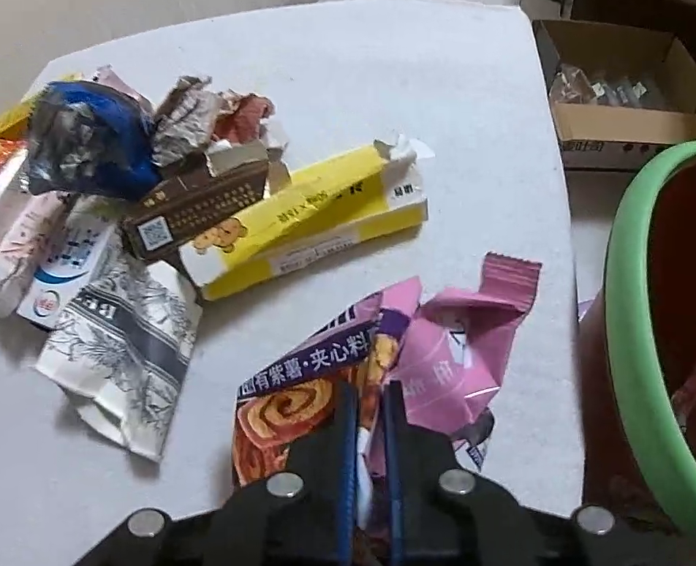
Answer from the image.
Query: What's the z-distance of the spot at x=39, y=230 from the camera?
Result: Approximately 21.2 centimetres
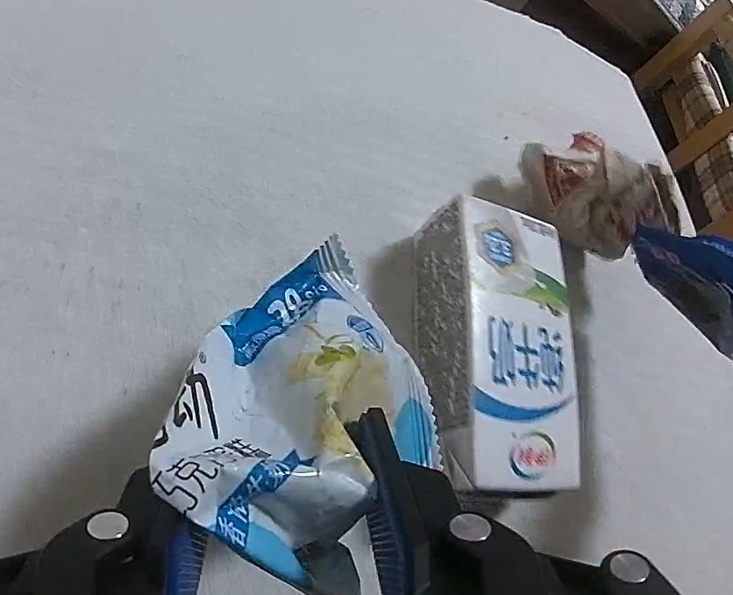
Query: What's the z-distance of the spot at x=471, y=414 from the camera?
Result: Approximately 16.6 centimetres
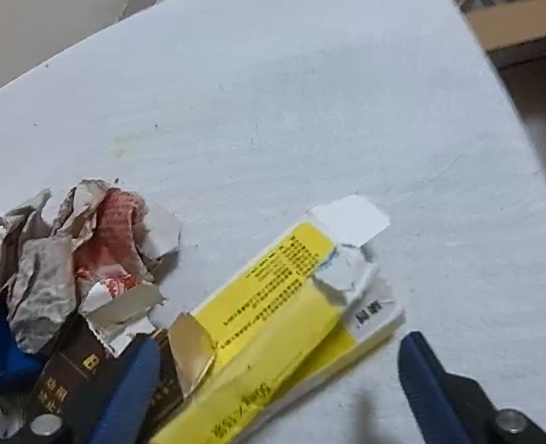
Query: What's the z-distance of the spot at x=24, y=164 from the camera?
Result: Approximately 25.4 centimetres
